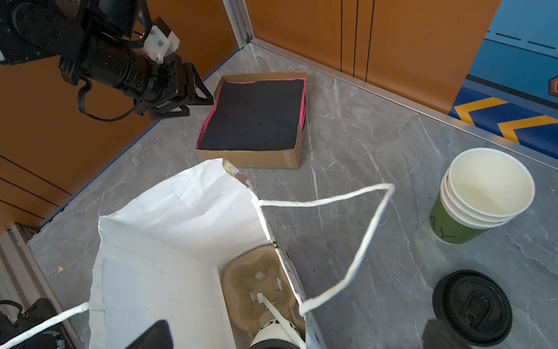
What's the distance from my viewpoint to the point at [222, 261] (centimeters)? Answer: 40.1 centimeters
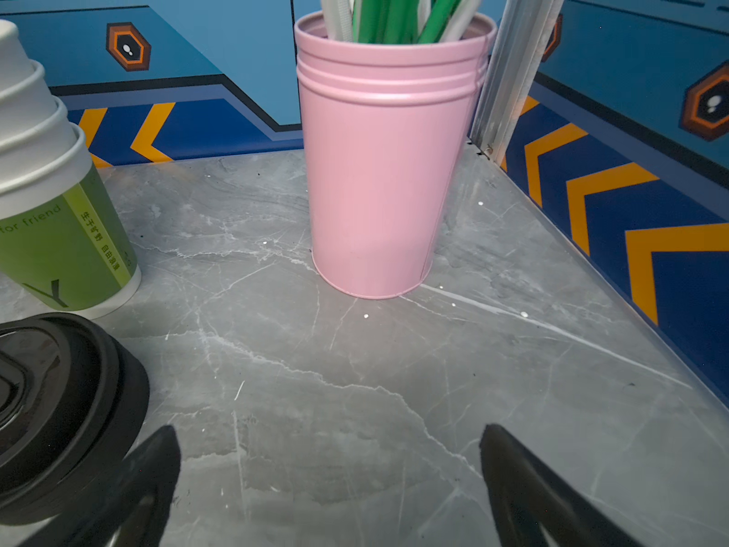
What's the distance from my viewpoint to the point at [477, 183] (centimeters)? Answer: 35.7 centimeters
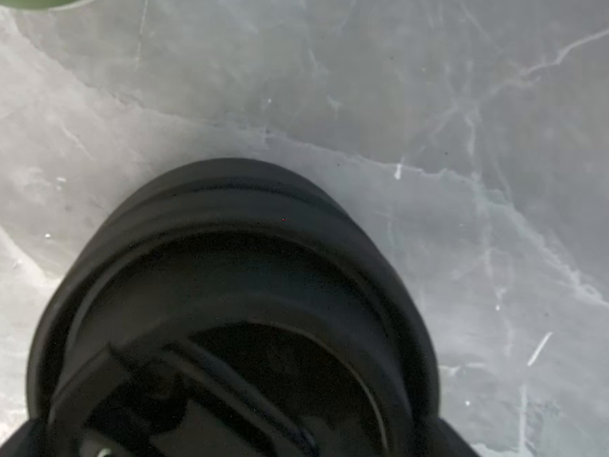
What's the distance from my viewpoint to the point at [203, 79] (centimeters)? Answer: 12.8 centimeters
